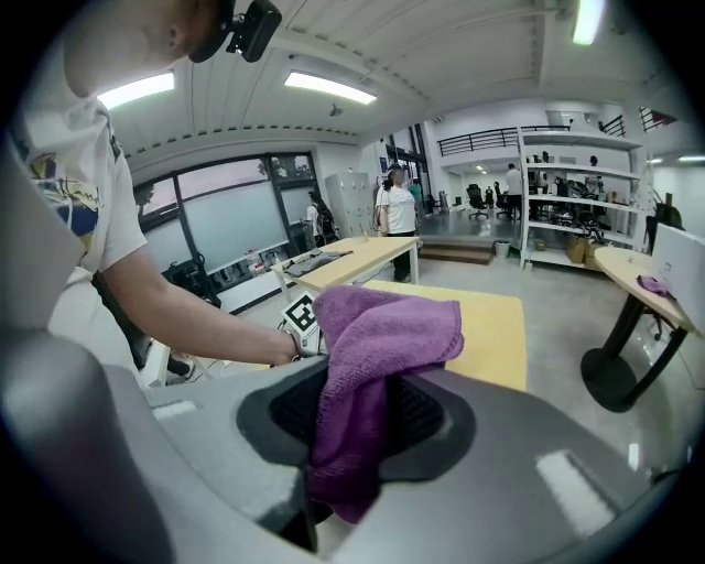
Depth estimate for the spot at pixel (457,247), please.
2.63 m
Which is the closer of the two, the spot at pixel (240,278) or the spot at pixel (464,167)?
the spot at pixel (240,278)
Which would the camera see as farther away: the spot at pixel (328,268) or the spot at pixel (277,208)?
the spot at pixel (277,208)
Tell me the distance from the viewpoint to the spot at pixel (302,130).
2.41 m
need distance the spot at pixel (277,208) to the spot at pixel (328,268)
2.57 m
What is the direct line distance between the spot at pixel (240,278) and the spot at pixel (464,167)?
9.40 m
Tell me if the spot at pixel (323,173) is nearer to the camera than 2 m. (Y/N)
N
